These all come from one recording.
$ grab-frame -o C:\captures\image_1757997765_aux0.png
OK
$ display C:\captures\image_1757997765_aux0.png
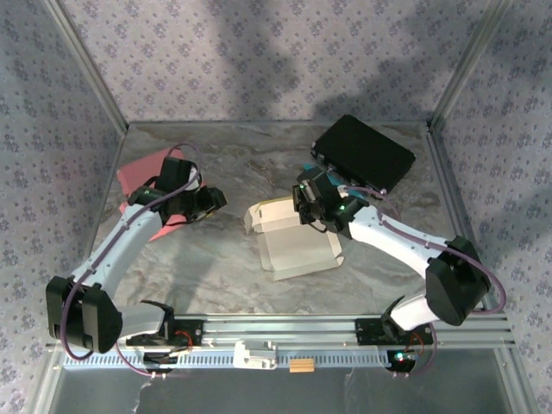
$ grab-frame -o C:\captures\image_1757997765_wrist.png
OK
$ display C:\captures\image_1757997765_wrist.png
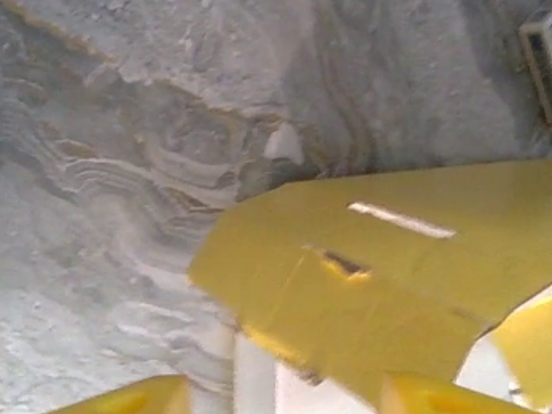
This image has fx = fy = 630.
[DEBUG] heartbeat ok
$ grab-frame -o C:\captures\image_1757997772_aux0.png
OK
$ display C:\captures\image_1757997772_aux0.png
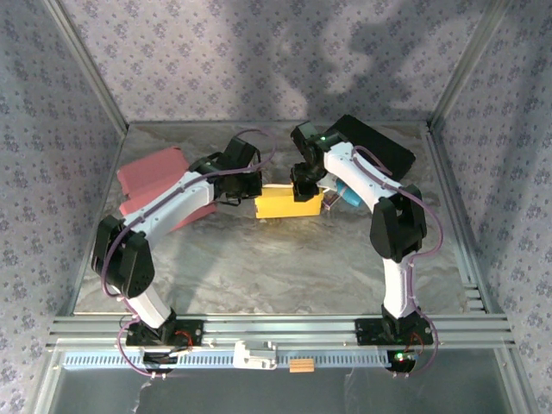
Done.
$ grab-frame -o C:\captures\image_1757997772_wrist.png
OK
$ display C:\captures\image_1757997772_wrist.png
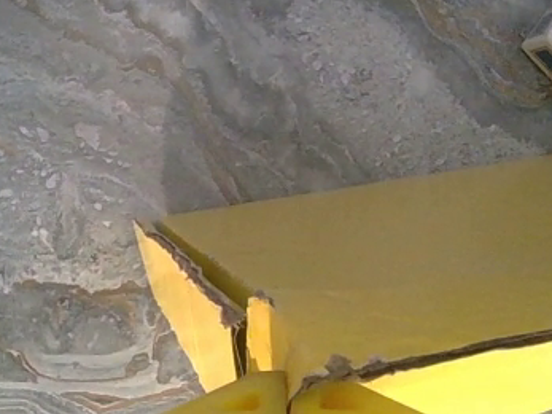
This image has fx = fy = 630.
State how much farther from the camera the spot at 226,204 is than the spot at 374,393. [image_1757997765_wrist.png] 10.4 centimeters
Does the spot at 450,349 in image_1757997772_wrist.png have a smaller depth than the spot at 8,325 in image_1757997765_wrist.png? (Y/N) Y
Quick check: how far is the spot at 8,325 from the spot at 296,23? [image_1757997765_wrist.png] 17.1 centimeters
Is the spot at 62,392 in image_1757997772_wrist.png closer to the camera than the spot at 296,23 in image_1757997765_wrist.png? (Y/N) Y
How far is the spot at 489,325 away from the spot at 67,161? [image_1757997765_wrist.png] 15.6 centimeters
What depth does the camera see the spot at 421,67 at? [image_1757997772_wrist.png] 26.2 centimeters
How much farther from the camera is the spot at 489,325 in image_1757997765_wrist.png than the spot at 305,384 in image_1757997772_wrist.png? 7.3 centimeters
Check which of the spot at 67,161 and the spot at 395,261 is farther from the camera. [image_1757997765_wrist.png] The spot at 67,161
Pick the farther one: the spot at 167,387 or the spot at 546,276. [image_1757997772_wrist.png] The spot at 167,387
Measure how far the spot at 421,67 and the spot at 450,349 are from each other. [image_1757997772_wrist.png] 19.2 centimeters
